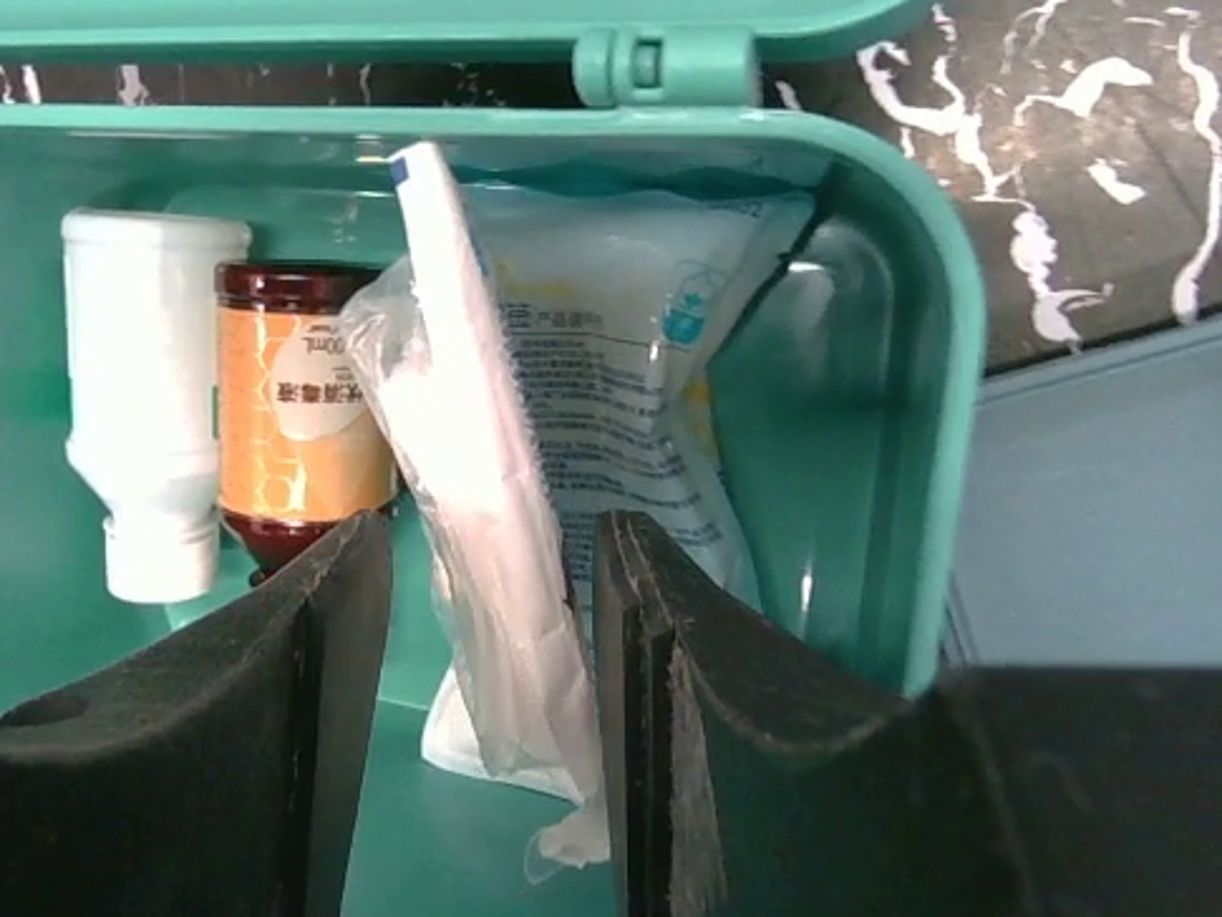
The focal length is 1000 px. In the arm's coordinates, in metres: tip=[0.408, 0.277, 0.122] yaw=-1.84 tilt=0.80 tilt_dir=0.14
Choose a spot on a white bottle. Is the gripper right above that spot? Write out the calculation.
White bottle: pixel (142, 301)
Where the gripper would land: (489, 528)
Gap right in the image ≈ -0.115 m
Gap up in the image ≈ 0.029 m
Image right, in the arm's axes = (cos(yaw), sin(yaw)) = (cos(-1.84), sin(-1.84)) = (-0.266, -0.964)
Image up, in the arm's axes = (-sin(yaw), cos(yaw)) = (0.964, -0.266)
Move = gap right * image right + gap up * image up = -0.115 * (-0.266, -0.964) + 0.029 * (0.964, -0.266) = (0.059, 0.103) m
Goal = tip + move = (0.408, 0.277) + (0.059, 0.103) = (0.467, 0.380) m
Distance to move = sqrt(0.059^2 + 0.103^2) = 0.119 m
Lined up (within 0.02 m)? 0.119 >= 0.02, so no
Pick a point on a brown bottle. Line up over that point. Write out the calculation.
Brown bottle: pixel (308, 464)
Where the gripper would land: (489, 528)
Gap right in the image ≈ -0.071 m
Gap up in the image ≈ -0.007 m (as if seen from straight overhead; perspective puts the point's pixel above the landing spot)
Image right, in the arm's axes = (cos(yaw), sin(yaw)) = (cos(-1.84), sin(-1.84)) = (-0.266, -0.964)
Image up, in the arm's axes = (-sin(yaw), cos(yaw)) = (0.964, -0.266)
Move = gap right * image right + gap up * image up = -0.071 * (-0.266, -0.964) + (-0.007) * (0.964, -0.266) = (0.012, 0.070) m
Goal = tip + move = (0.408, 0.277) + (0.012, 0.070) = (0.420, 0.347) m
Distance to move = sqrt(0.012^2 + 0.070^2) = 0.071 m
Lined up to begin with (within 0.02 m)? 0.071 >= 0.02, so no
